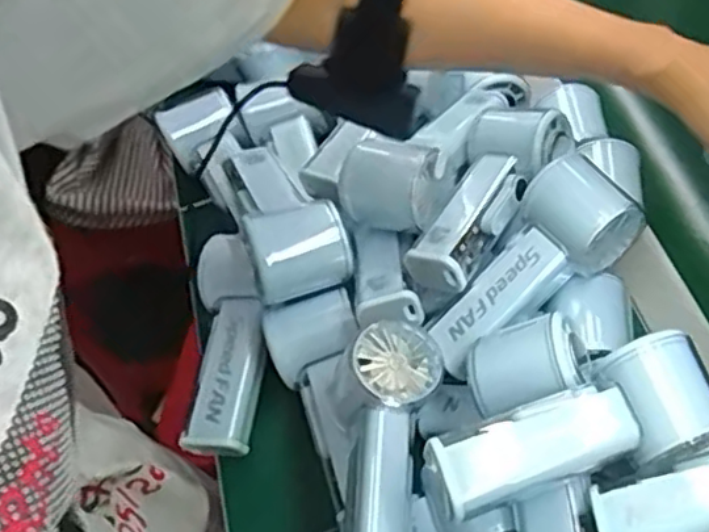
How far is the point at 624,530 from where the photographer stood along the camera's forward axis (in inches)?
14.03

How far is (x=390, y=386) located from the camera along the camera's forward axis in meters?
0.442

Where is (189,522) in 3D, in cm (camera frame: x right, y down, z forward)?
(-10.0, 16.6, 53.6)

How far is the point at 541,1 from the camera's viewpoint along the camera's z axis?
39.3 centimetres

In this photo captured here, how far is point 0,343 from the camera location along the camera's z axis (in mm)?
232

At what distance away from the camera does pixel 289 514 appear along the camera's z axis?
488mm

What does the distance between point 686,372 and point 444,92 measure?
316mm

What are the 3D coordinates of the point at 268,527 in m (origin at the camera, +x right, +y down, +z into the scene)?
(-0.047, 0.159, 0.493)

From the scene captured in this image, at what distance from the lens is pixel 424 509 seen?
1.445 ft

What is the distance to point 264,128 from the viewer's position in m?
0.647

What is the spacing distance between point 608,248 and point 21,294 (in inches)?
12.99

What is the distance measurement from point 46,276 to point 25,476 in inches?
2.27

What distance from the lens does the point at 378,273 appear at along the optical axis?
503 millimetres

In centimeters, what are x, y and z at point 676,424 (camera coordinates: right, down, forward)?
(16.1, 8.0, 35.9)

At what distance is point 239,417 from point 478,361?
175 mm

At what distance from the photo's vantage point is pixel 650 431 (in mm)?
360

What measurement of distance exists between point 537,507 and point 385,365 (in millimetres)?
119

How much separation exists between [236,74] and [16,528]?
0.521m
